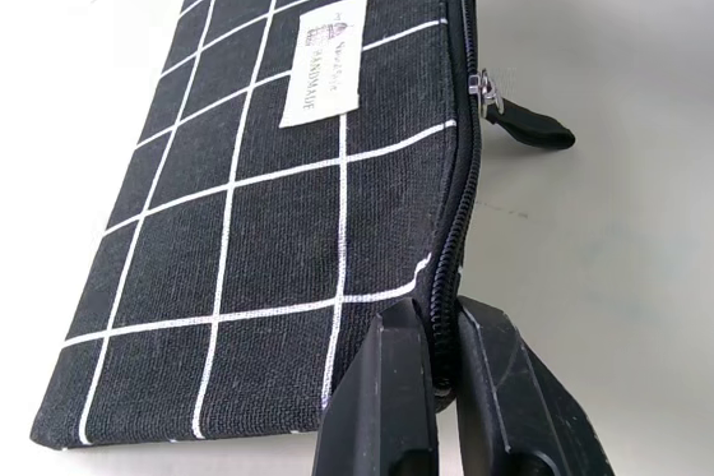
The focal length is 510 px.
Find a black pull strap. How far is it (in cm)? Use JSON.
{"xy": [534, 129], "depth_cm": 18.7}
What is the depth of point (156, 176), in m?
0.177
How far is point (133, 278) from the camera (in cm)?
15.7
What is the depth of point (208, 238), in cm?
14.8
